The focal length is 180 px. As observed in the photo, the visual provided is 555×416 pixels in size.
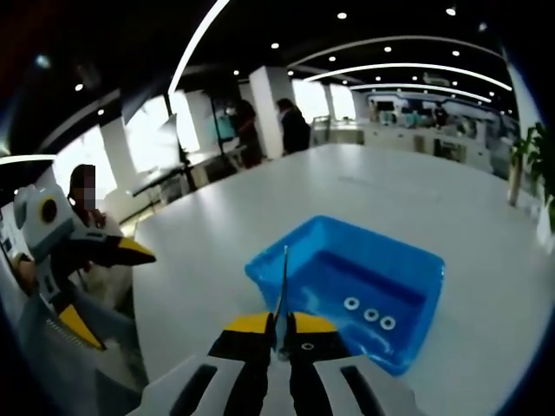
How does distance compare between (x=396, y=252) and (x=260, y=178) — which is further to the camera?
(x=260, y=178)

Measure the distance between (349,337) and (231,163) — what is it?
7.920 feet

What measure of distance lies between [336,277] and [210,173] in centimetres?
277.3

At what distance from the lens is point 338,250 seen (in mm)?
226

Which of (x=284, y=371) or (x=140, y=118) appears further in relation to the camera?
(x=140, y=118)

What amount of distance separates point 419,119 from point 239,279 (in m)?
5.598

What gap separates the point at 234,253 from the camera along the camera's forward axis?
0.296 meters

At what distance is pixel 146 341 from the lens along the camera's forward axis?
15.4 centimetres

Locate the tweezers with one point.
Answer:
(285, 265)

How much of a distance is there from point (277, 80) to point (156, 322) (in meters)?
4.268

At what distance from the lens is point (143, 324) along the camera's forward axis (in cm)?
17.9

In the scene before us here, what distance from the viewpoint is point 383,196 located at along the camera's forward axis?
0.372 meters

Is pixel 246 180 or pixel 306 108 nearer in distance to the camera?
pixel 246 180

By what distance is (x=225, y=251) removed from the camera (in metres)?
0.304

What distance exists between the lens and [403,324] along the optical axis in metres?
0.132

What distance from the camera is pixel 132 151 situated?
267.5 cm

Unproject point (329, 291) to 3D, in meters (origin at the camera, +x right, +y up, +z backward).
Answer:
(0.058, -0.080, -0.196)

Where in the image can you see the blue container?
(408, 347)

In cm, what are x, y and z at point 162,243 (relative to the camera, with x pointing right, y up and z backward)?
(-27.7, -5.1, -37.1)
